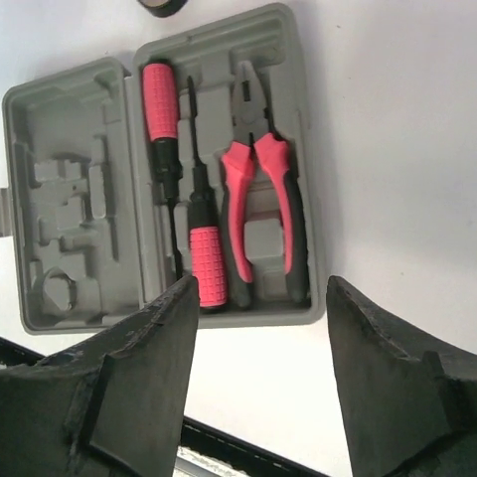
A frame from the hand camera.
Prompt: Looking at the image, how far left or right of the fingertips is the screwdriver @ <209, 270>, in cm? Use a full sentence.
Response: Taken left-right from the claw, the screwdriver @ <209, 270> is located 3.6cm left.

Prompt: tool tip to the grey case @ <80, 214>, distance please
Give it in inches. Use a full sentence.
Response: Distance from the claw tips to the grey case @ <80, 214> is estimated at 8.2in.

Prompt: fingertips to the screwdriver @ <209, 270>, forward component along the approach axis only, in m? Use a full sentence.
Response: Ignoring sideways offset, the screwdriver @ <209, 270> is ahead of the fingertips along the gripper's axis by 0.064m.

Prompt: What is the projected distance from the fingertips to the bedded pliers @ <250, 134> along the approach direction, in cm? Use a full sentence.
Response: Looking down the gripper's axis, the fingertips are behind the bedded pliers @ <250, 134> by 13.0cm.

